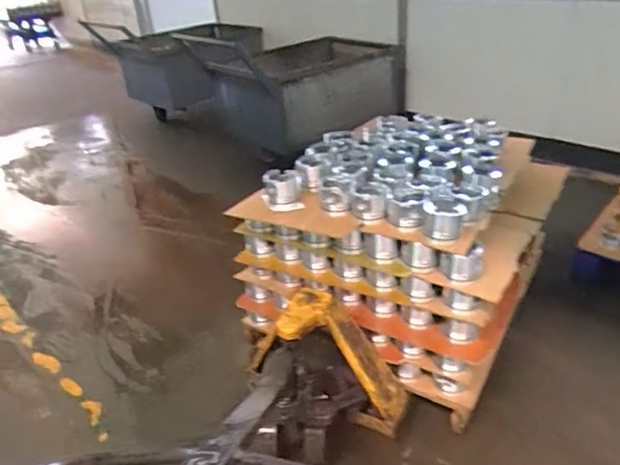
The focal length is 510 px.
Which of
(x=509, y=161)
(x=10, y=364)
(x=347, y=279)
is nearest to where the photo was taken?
(x=347, y=279)

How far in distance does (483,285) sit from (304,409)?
1.926ft

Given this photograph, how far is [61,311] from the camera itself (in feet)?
7.905

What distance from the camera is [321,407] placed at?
141.3 cm

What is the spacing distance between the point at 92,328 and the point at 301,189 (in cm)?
121.8

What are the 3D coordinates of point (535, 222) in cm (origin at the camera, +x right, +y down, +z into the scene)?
(76.9, -3.3, 170.3)

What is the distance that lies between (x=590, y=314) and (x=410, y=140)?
1.102 m

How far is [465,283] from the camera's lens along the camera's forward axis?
1.391 m

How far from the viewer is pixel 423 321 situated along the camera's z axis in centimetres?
152.7

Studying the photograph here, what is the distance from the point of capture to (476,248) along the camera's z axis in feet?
4.505

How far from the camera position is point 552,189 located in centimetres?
190.7

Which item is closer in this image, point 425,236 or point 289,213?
point 425,236

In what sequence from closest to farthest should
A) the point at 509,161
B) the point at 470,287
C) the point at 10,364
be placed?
1. the point at 470,287
2. the point at 509,161
3. the point at 10,364

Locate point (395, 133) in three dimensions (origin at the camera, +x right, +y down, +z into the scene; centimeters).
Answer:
(34.3, -39.7, 202.3)

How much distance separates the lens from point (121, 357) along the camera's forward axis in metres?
2.103

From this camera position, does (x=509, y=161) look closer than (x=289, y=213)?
No

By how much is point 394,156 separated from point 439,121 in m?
0.446

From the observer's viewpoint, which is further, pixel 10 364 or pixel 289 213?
pixel 10 364

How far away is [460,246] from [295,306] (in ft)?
1.601

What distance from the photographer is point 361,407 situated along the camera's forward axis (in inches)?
63.79

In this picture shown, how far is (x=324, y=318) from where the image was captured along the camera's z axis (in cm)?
142.4

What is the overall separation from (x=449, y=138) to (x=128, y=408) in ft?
5.233

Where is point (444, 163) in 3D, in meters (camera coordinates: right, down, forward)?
(0.456, -0.233, 1.706)
